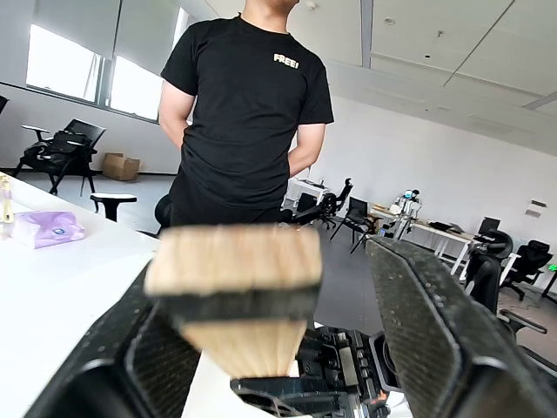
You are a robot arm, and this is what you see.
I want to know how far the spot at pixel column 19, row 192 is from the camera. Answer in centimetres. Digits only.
86.6
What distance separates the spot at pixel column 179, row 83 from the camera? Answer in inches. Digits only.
32.1
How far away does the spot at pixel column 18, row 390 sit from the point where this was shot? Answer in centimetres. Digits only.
33.1
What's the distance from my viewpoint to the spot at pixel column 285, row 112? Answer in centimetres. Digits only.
81.9
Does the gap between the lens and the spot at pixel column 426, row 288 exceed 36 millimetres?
Yes.
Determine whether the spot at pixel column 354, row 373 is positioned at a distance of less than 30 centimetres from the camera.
Yes.
